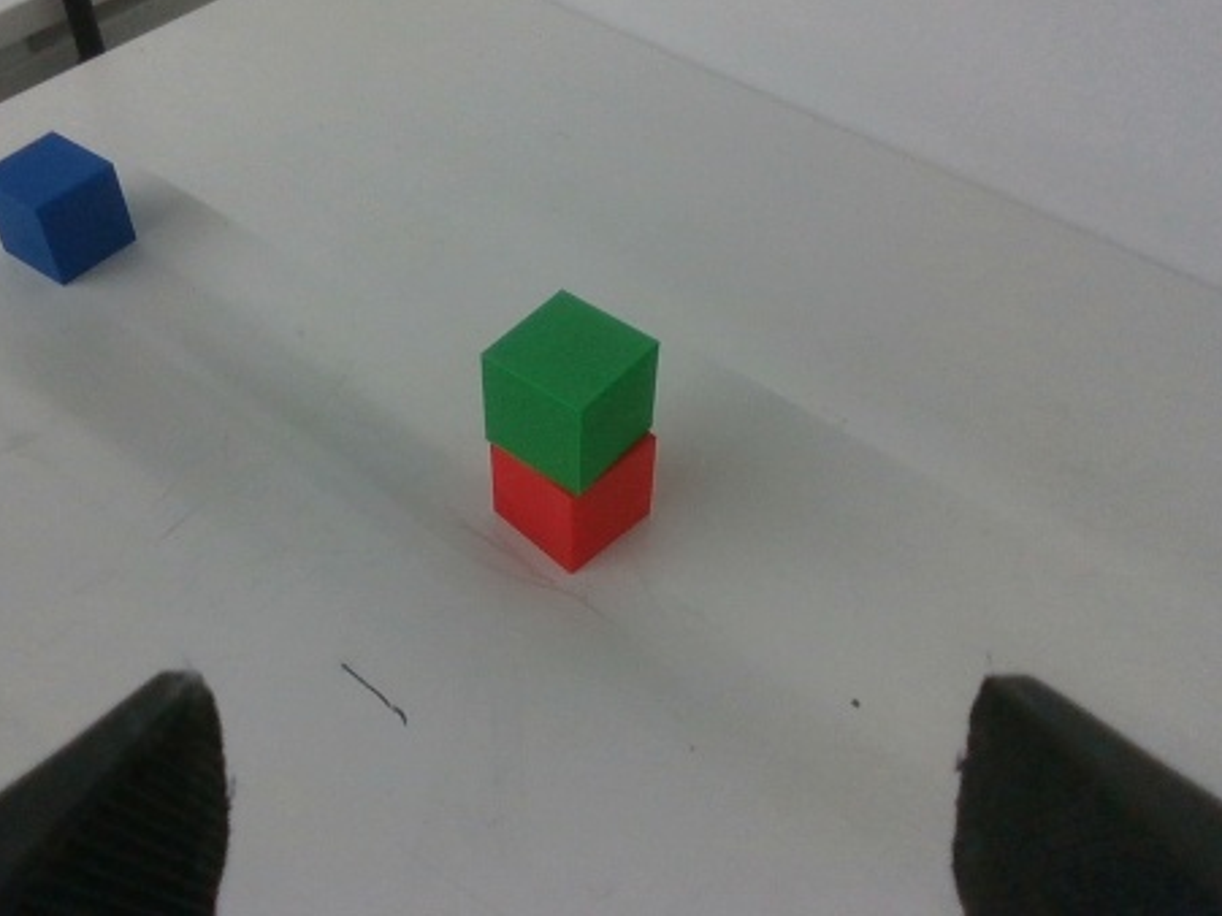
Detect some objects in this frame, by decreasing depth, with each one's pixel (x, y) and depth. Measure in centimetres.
- red cube: [573, 529], 50.7 cm
- green cube: [570, 388], 45.5 cm

